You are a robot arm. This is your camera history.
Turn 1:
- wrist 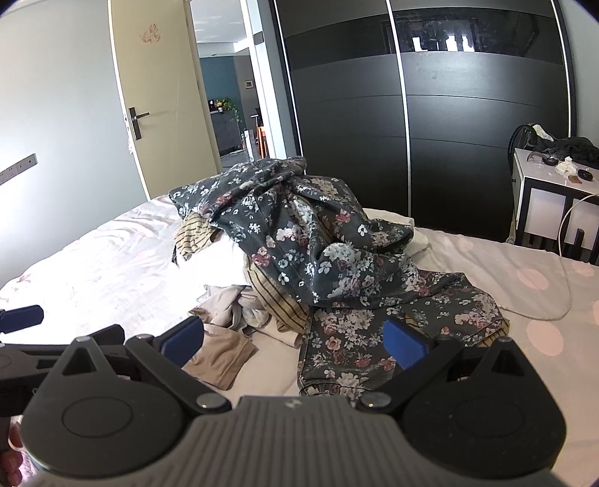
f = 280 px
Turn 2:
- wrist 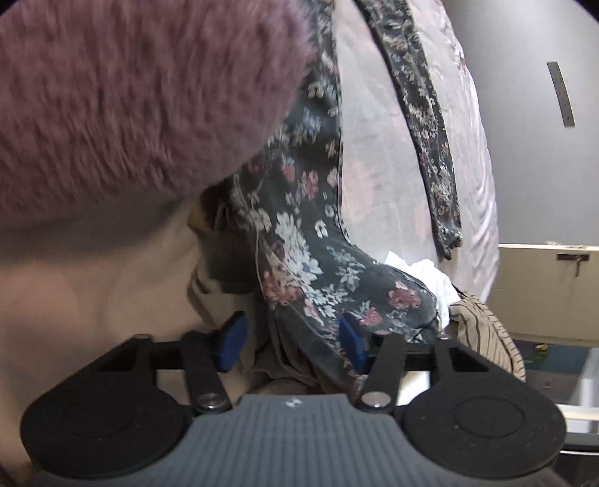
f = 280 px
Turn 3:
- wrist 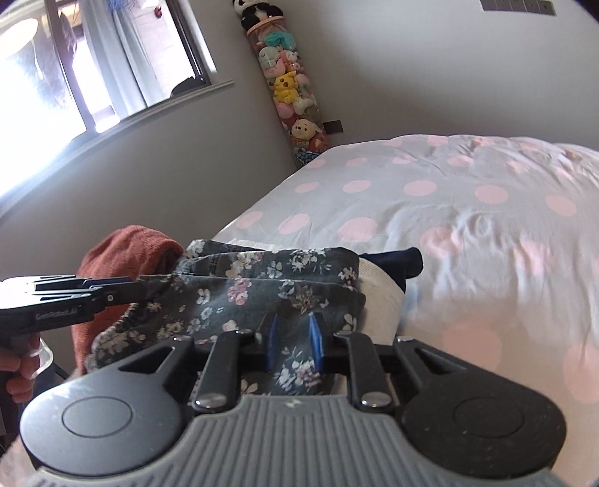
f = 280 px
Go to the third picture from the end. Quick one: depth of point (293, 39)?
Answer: About 1.429 m
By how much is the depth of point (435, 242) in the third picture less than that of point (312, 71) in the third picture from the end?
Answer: 1.077 m
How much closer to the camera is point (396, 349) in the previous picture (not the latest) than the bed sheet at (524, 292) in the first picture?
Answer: 0.304 m
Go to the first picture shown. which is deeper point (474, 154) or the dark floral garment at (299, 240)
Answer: Point (474, 154)
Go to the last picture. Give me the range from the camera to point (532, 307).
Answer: About 0.254 m
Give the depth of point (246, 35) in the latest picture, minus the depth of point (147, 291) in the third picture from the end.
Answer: 0.760 m
